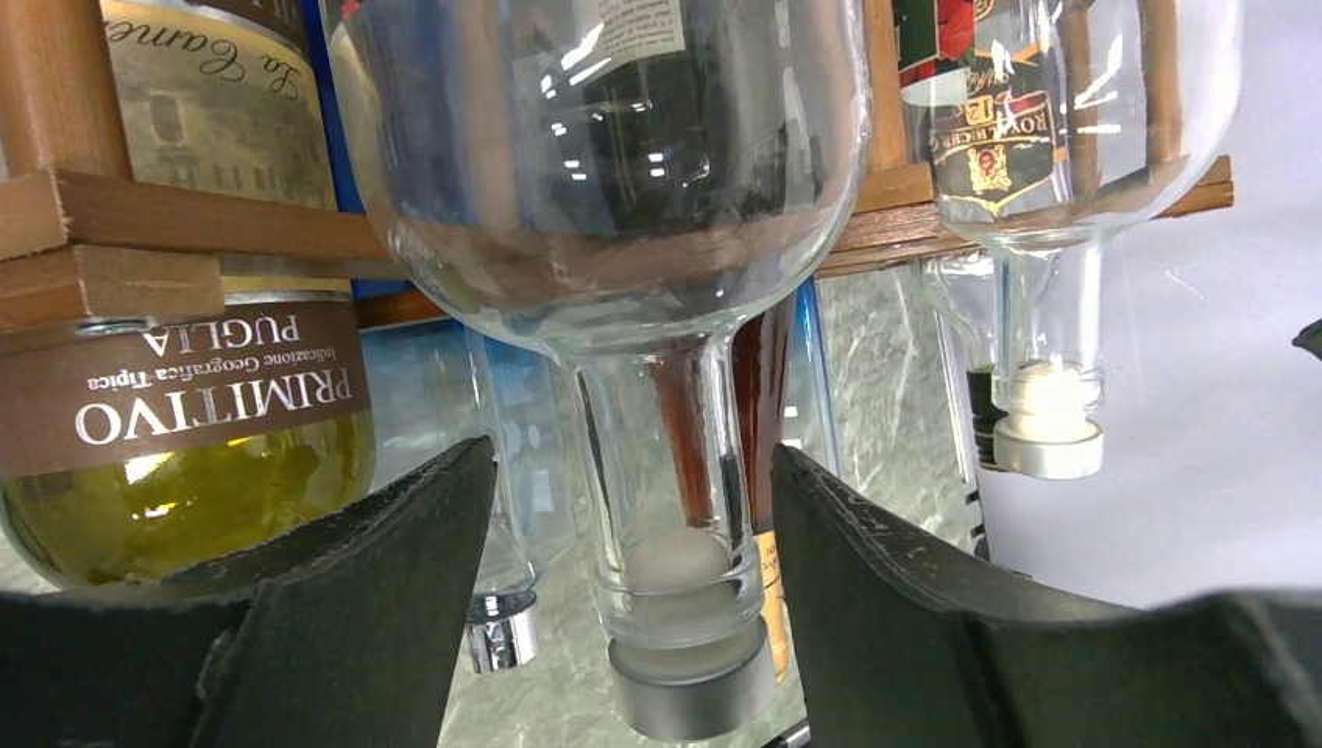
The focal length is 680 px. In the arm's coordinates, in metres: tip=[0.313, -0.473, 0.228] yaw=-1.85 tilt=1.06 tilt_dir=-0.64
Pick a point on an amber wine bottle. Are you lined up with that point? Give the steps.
Amber wine bottle: pixel (186, 429)
Where the gripper would land if lowered straight down: (631, 457)
Offset right in the picture ≈ -0.083 m
Offset up in the picture ≈ 0.005 m
Picture right, in the arm's axes = (cos(yaw), sin(yaw)) = (cos(-1.85), sin(-1.85)) = (-0.276, -0.961)
Picture up, in the arm's axes = (-sin(yaw), cos(yaw)) = (0.961, -0.276)
Move = offset right * picture right + offset up * picture up = -0.083 * (-0.276, -0.961) + 0.005 * (0.961, -0.276) = (0.028, 0.078) m
New position = tip + move = (0.313, -0.473) + (0.028, 0.078) = (0.341, -0.395) m
Distance to move = sqrt(0.028^2 + 0.078^2) = 0.083 m
Lined up (within 0.02 m)? 0.083 >= 0.02, so no
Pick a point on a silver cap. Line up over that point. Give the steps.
Silver cap: pixel (696, 689)
Where the gripper would land if lowered straight down: (631, 457)
Offset right in the picture ≈ -0.002 m
Offset up in the picture ≈ -0.041 m
Picture right, in the arm's axes = (cos(yaw), sin(yaw)) = (cos(-1.85), sin(-1.85)) = (-0.276, -0.961)
Picture up, in the arm's axes = (-sin(yaw), cos(yaw)) = (0.961, -0.276)
Move = offset right * picture right + offset up * picture up = -0.002 * (-0.276, -0.961) + (-0.041) * (0.961, -0.276) = (-0.039, 0.013) m
New position = tip + move = (0.313, -0.473) + (-0.039, 0.013) = (0.274, -0.460) m
Distance to move = sqrt((-0.039)^2 + 0.013^2) = 0.041 m
Already lined up (within 0.02 m)? 0.041 >= 0.02, so no
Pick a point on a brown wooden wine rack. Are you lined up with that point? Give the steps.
Brown wooden wine rack: pixel (122, 248)
Where the gripper would land if lowered straight down: (631, 457)
Offset right in the picture ≈ -0.089 m
Offset up in the picture ≈ 0.030 m
Picture right, in the arm's axes = (cos(yaw), sin(yaw)) = (cos(-1.85), sin(-1.85)) = (-0.276, -0.961)
Picture up, in the arm's axes = (-sin(yaw), cos(yaw)) = (0.961, -0.276)
Move = offset right * picture right + offset up * picture up = -0.089 * (-0.276, -0.961) + 0.030 * (0.961, -0.276) = (0.053, 0.077) m
New position = tip + move = (0.313, -0.473) + (0.053, 0.077) = (0.366, -0.396) m
Distance to move = sqrt(0.053^2 + 0.077^2) = 0.093 m
Lined up (within 0.02 m)? 0.093 >= 0.02, so no
